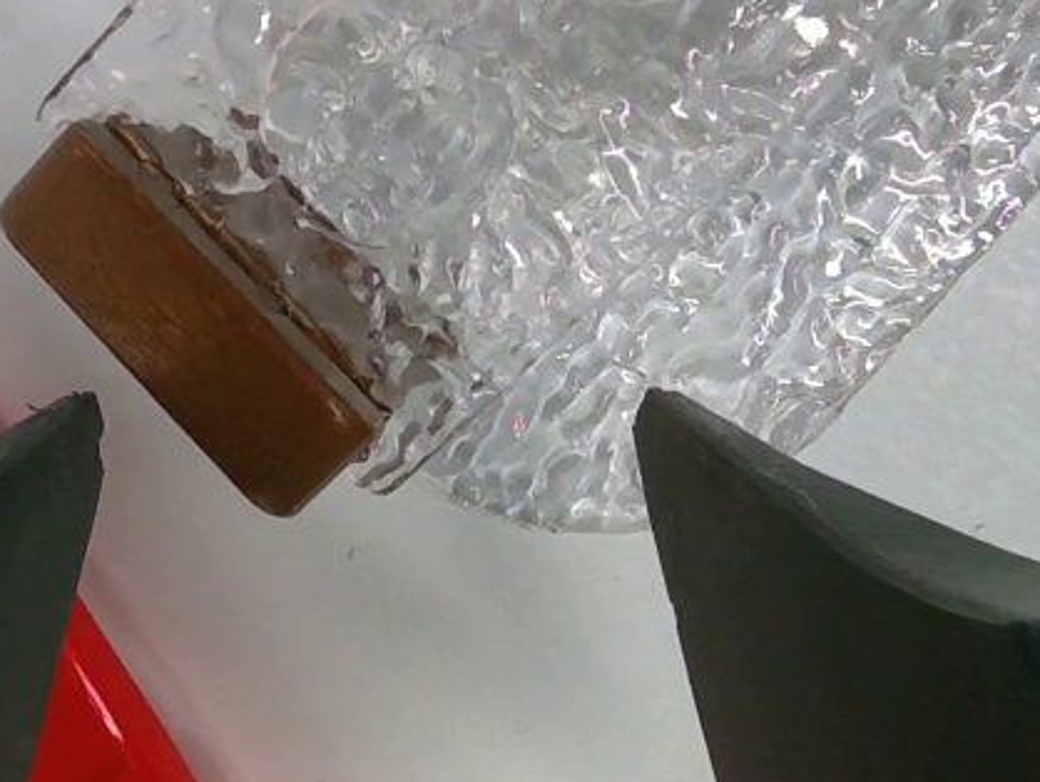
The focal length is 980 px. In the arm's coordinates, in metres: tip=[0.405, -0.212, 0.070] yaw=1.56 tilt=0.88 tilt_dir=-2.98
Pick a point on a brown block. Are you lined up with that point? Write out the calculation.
Brown block: at (240, 362)
Spot straight below the gripper: (366, 399)
Gap right in the image ≈ -0.012 m
Gap up in the image ≈ 0.008 m
Image right, in the arm's axes = (cos(yaw), sin(yaw)) = (cos(1.56), sin(1.56)) = (0.011, 1.000)
Image up, in the arm's axes = (-sin(yaw), cos(yaw)) = (-1.000, 0.011)
Move = gap right × image right + gap up × image up = -0.012 × (0.011, 1.000) + 0.008 × (-1.000, 0.011) = (-0.008, -0.012) m
New position = tip + move = (0.405, -0.212) + (-0.008, -0.012) = (0.397, -0.224) m
Length of the move = √((-0.008)² + (-0.012)²) = 0.014 m
Lined up (within 0.02 m)? 0.014 < 0.02, so yes
